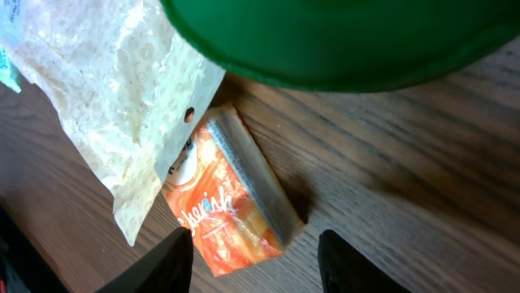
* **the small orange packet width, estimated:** 2.1 inches
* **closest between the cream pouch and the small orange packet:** The small orange packet
